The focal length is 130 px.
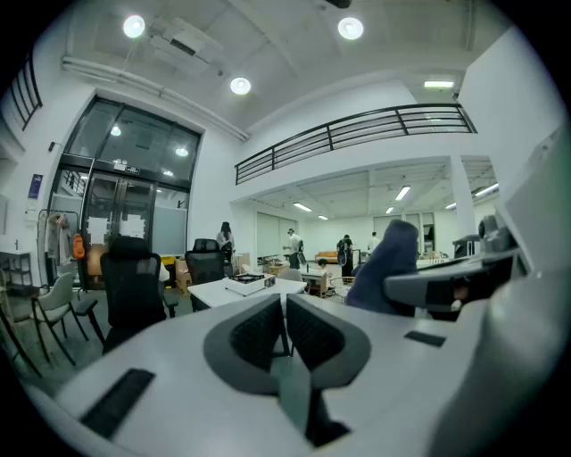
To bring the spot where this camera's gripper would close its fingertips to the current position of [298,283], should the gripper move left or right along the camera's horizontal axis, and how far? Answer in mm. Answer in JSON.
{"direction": "right", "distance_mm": 122}

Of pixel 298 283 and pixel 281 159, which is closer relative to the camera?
pixel 298 283

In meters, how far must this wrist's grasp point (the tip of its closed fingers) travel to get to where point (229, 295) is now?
0.884

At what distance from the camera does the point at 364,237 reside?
19.023ft

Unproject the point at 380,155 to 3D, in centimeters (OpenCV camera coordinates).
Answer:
(164.5, -123.0, 182.4)

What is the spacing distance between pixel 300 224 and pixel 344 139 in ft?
17.220

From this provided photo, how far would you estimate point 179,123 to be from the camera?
2771 mm

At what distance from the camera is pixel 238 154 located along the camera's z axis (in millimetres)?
4353

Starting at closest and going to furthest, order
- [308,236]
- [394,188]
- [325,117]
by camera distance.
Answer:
[325,117], [394,188], [308,236]

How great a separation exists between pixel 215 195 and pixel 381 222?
23.795 feet

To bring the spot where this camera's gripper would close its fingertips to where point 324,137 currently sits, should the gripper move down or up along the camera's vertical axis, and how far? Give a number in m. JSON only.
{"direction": "up", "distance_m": 2.062}

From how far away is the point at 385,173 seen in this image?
8.285 feet

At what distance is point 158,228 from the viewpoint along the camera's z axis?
256.0 centimetres

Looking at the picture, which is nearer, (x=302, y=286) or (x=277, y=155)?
(x=302, y=286)

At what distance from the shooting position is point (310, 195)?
4.299 m

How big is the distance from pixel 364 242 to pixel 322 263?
3.852 metres

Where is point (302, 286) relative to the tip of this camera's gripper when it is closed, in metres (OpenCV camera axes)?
(0.149, 0.422, 0.916)

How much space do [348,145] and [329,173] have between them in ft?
2.403

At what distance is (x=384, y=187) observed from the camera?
10.143 ft

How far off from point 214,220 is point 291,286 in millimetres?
3364

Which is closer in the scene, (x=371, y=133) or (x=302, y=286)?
(x=302, y=286)

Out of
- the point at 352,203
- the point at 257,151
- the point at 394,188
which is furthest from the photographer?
the point at 352,203

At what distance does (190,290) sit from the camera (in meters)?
0.825

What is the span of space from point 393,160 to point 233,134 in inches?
187.50

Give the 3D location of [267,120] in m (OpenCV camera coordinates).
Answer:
(-0.511, -3.412, 3.547)

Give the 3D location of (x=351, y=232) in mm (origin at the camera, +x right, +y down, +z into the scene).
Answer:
(3287, 214, 6123)

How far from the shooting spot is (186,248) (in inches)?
122.94
